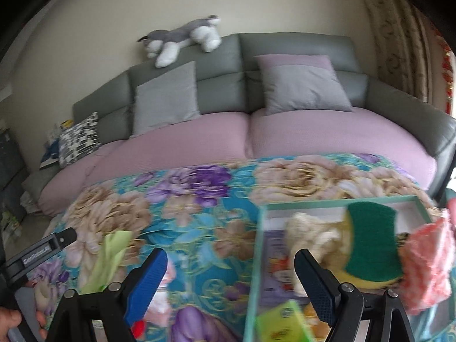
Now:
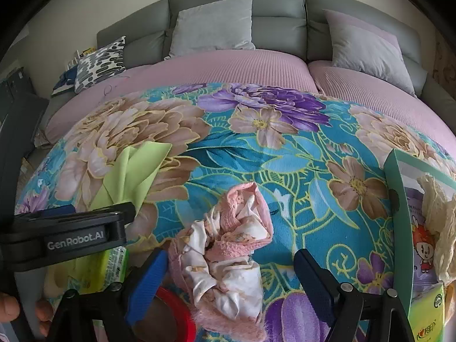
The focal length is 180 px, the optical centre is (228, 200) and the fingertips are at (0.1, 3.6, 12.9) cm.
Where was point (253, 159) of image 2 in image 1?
[171, 236]
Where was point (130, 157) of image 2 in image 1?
[110, 240]
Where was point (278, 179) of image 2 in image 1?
[182, 247]
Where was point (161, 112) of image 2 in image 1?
[126, 205]
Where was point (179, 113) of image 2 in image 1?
[136, 205]
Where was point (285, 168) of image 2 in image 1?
[187, 240]
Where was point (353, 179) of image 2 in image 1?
[233, 236]
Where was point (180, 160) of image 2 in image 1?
[136, 241]
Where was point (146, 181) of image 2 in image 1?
[119, 253]
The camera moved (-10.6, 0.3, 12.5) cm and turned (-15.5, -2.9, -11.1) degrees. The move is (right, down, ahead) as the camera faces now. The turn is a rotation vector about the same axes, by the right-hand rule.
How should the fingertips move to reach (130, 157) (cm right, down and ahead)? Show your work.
Same point in image 1: (110, 240)
Lens distortion: too large to triangulate
Estimated depth ~ 17.7 cm
Right of the camera ~ -11.2 cm
Down from the camera ~ -4.9 cm
Offset = (right, down, depth) - fingertips = (-11.2, -4.9, 17.7) - (0.1, 3.6, 12.9) = (-11.3, -8.5, 4.8) cm
Is that point where the fingertips would close? no
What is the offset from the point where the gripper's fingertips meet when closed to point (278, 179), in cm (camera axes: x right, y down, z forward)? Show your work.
Same point in image 1: (182, 247)
Lens distortion: small
Corrected for the turn = (182, 247) rotated by (15.5, 2.9, 11.1) degrees = (189, 189)
Shift in x = 189 - 278 = -89 px
Pixels from centre = 189 - 228 = -39 px
Depth = (focal length * move right - pixels from centre * move ahead) / shift = (180 * (-10.6) - (-39) * 12.5) / (-89) = (-1908 - (-487.5)) / (-89) = -1420.5 / (-89) = 16.0 cm
Right of the camera = (x - centre x) * depth / focal length = (278 - 228) * 16.0 / 180 = 4.4 cm
Down from the camera = (y - centre y) * depth / focal length = (179 - 200) * 16.0 / 180 = -1.9 cm
Offset = (right, down, depth) - fingertips = (4.4, -1.9, 16.0) - (0.1, 3.6, 12.9) = (4.3, -5.5, 3.1) cm
Is that point where the fingertips would close? no
